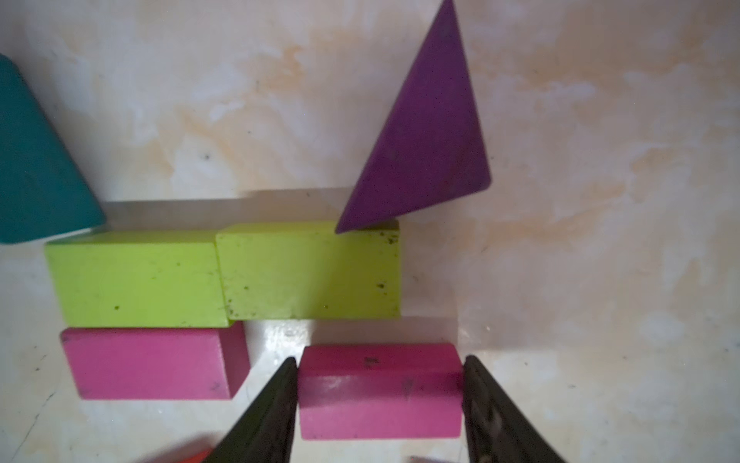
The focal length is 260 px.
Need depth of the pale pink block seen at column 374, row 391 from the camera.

The camera is 9.1 centimeters from the pale pink block seen at column 374, row 391.

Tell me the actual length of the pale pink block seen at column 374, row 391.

I'd say 5.7 centimeters.

